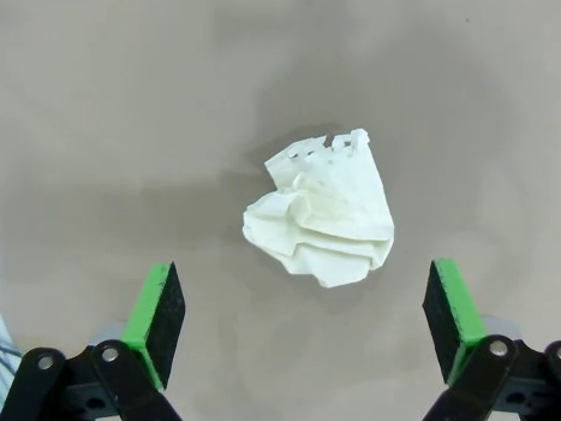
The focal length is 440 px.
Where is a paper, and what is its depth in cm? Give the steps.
Position in the image: (327, 225)
Edge pixels: (294, 143), (334, 285)
Span in the image = √((334 − 294)² + (285 − 143)²) = 148 px
Real span ≈ 6.1 cm
Depth = focal length × real span / span in the image = 440 × 6.1 / 148 = 18.1 cm
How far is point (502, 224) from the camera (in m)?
0.198
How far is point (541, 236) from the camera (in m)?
0.200
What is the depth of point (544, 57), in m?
0.178
